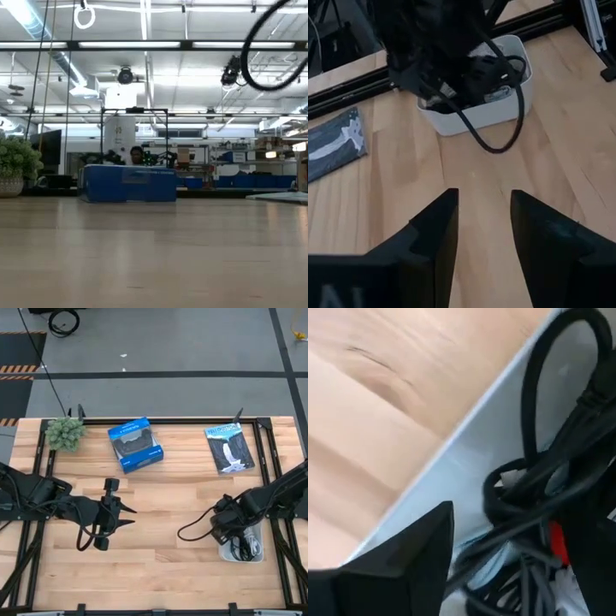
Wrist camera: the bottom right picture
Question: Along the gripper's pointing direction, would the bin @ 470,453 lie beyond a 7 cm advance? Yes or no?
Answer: no

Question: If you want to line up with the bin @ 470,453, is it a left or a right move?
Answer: That's left.

